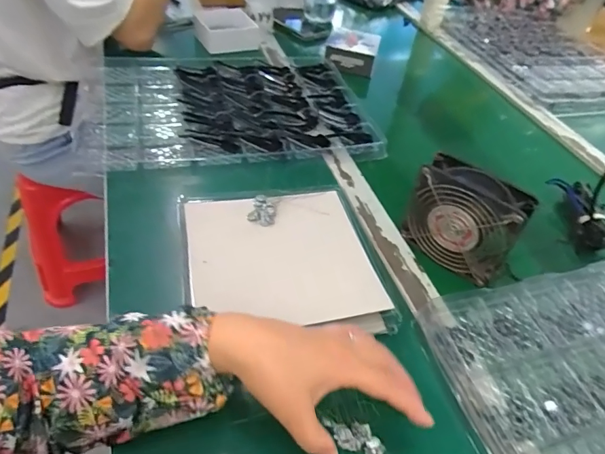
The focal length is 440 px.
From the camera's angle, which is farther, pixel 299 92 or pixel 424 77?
pixel 424 77

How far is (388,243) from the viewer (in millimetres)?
546

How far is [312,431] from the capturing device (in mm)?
306

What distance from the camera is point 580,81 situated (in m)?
0.939

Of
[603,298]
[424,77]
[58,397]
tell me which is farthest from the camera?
[424,77]

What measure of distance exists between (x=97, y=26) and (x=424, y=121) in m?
1.007

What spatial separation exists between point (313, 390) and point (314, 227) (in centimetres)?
23.4

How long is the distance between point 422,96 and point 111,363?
1284 millimetres

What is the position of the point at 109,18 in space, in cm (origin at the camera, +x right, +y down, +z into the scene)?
(-34.8, -37.6, 79.4)

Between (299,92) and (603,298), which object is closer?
(603,298)

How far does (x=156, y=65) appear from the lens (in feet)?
2.686

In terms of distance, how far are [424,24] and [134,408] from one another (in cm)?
115.2

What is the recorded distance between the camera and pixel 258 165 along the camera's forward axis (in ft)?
2.108

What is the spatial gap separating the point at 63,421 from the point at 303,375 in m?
0.178

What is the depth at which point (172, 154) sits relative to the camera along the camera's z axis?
2.043 feet

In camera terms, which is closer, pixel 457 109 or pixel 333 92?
pixel 333 92

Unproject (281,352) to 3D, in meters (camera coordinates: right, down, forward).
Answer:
(-0.015, 0.087, 0.306)

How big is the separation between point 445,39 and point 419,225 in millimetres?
776

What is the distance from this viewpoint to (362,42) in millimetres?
921

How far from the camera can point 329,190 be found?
567 mm

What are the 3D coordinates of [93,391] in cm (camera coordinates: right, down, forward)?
(-15.1, 11.9, 31.7)

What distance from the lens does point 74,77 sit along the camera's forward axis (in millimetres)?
892

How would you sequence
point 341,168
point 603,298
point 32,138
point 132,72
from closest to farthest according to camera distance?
1. point 603,298
2. point 341,168
3. point 132,72
4. point 32,138
